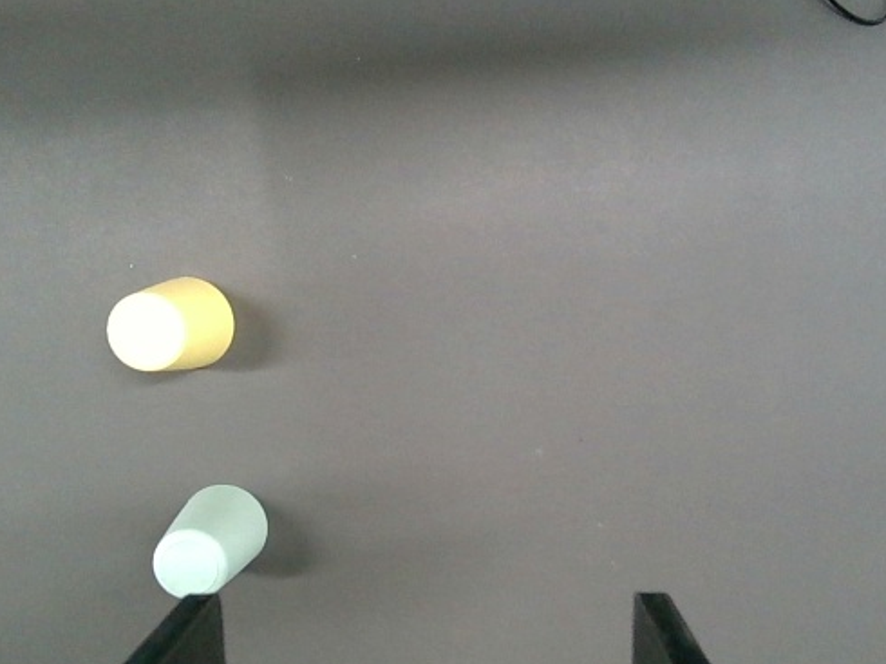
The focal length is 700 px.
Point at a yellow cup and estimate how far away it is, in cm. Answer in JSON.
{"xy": [176, 324], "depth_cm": 50.0}
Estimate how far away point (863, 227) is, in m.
0.582
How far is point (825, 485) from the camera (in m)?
0.614
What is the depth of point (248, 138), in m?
0.560
